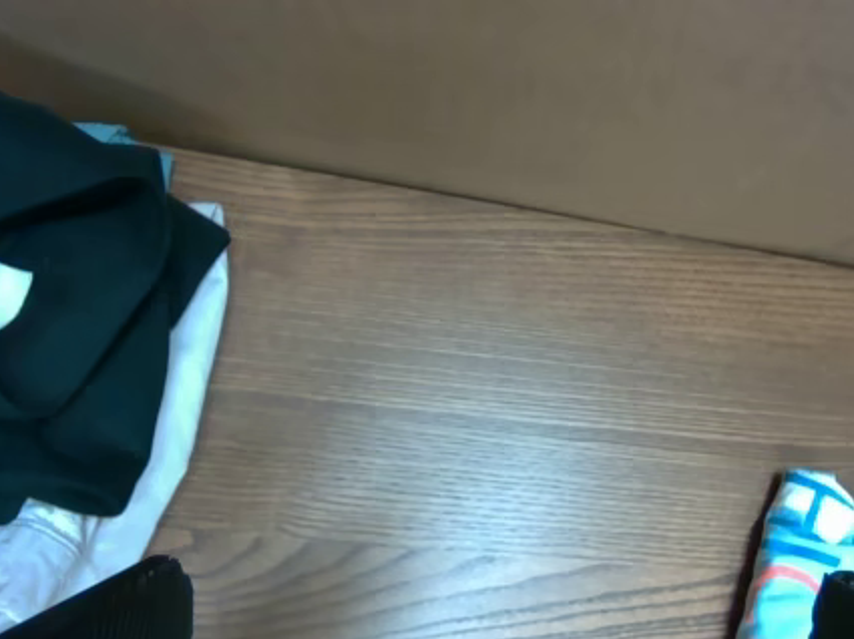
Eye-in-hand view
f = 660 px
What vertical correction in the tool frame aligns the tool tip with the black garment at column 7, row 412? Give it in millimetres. 64 millimetres down
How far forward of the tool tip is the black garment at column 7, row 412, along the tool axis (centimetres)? 16.1 centimetres
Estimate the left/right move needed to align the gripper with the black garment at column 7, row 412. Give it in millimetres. 207 millimetres left
